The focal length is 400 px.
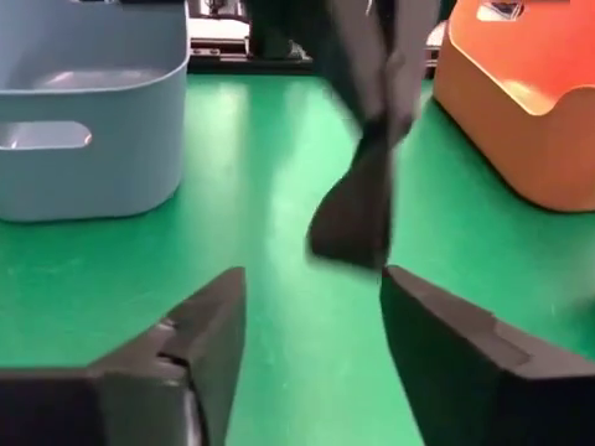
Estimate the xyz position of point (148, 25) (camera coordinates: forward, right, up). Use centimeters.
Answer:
(43.5, -16.7, 22.1)

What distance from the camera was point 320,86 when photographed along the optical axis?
1.651 feet

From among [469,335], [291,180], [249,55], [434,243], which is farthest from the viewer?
[249,55]

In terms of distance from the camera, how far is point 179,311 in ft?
0.247

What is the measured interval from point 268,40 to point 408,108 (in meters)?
0.434

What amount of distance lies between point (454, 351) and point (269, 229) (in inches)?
10.08

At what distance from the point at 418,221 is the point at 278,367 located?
0.180 m

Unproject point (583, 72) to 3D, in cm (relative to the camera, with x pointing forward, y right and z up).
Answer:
(48.6, 33.3, 17.6)

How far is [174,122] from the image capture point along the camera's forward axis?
267 mm

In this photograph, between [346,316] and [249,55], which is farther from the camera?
[249,55]

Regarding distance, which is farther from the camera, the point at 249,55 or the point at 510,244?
the point at 249,55

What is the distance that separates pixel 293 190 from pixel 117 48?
0.278 metres

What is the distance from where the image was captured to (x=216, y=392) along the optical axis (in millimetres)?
73

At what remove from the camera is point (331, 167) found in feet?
1.271

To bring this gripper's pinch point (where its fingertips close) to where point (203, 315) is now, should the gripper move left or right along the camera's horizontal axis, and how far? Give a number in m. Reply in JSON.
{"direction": "left", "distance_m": 0.021}

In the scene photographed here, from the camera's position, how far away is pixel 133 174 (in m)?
0.274

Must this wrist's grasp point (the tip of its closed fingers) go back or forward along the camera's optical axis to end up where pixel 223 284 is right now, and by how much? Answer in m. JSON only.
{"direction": "back", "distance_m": 0.020}

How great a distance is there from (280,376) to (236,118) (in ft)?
0.933

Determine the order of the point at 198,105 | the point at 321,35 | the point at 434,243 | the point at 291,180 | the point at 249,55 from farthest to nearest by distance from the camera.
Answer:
the point at 249,55 → the point at 198,105 → the point at 291,180 → the point at 434,243 → the point at 321,35

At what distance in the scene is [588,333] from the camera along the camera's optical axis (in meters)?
0.290

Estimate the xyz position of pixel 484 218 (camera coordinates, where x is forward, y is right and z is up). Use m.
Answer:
(0.362, 0.163, 0.004)

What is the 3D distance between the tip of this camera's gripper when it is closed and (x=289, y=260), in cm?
19.4

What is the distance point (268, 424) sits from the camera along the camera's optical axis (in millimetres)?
220

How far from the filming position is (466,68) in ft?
1.384

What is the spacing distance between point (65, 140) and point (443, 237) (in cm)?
35.0

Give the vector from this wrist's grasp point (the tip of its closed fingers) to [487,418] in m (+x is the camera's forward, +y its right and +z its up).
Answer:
(-0.047, 0.025, -0.012)
